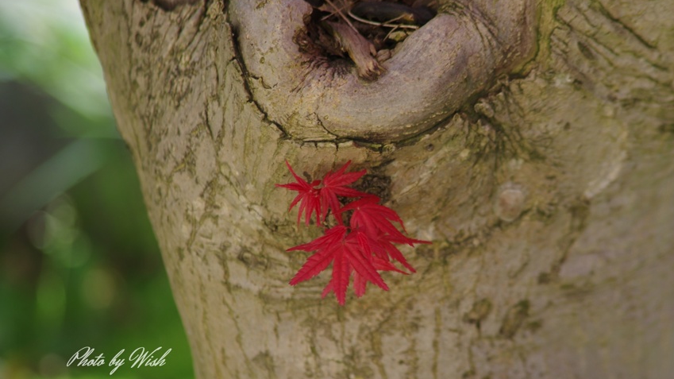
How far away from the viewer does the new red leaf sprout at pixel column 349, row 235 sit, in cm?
46.8cm
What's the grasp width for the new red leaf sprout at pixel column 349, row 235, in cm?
7.2cm
